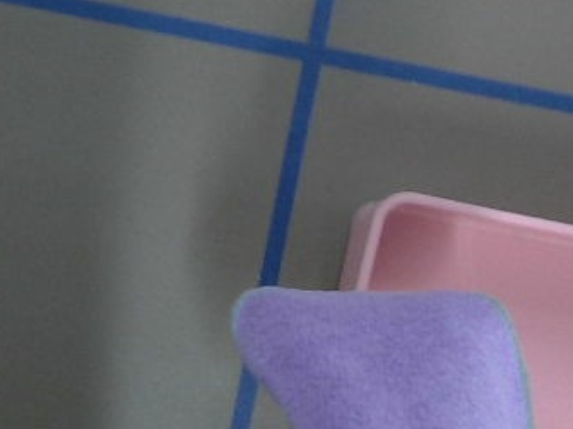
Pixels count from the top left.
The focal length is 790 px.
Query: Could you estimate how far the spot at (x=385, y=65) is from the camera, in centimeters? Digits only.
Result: 40.1
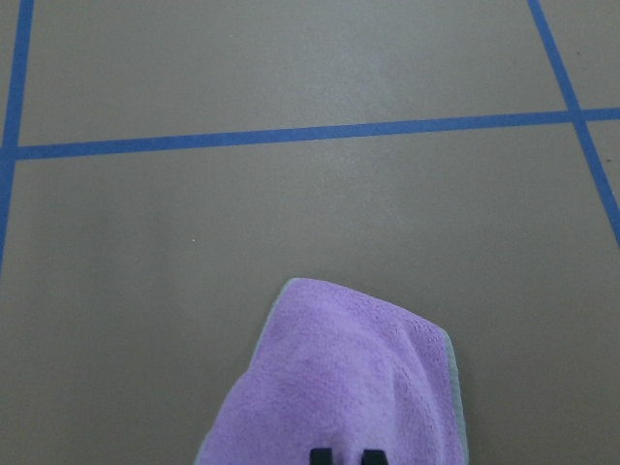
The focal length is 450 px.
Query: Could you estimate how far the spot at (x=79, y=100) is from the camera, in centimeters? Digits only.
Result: 30.7
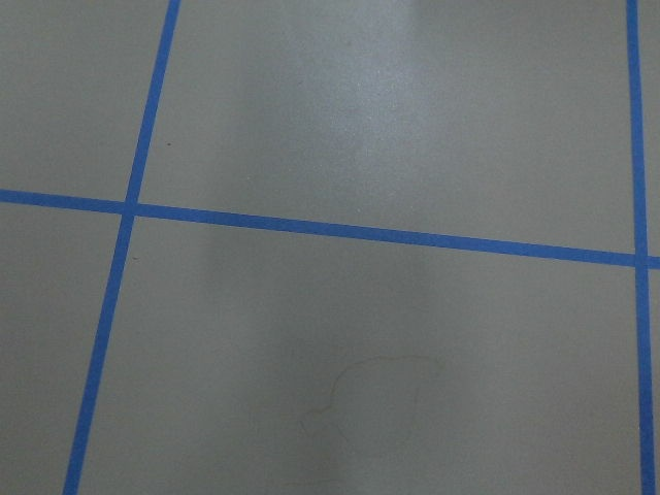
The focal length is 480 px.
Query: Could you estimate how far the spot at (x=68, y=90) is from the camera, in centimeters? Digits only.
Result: 39.2
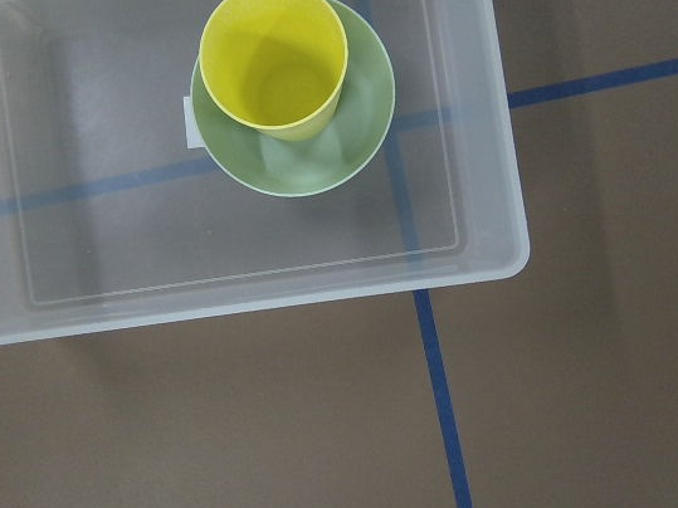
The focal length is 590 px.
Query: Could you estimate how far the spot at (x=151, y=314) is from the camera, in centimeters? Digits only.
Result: 29.9
